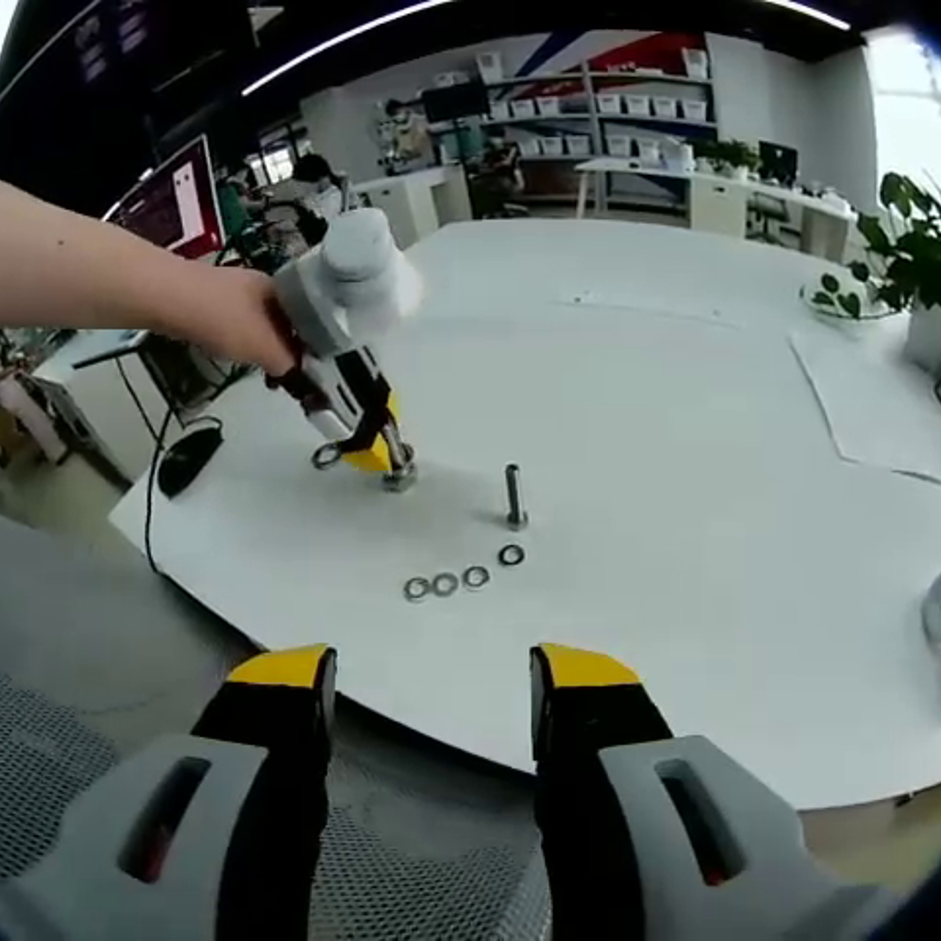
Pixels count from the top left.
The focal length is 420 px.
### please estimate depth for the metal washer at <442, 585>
The range from the camera to the metal washer at <442, 585> is 11.6 inches.

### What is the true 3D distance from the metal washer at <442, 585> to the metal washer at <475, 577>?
The distance of the metal washer at <442, 585> from the metal washer at <475, 577> is about 1.0 inches.

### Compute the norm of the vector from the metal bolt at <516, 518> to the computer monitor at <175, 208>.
The estimated distance from the computer monitor at <175, 208> to the metal bolt at <516, 518> is 31.8 inches.

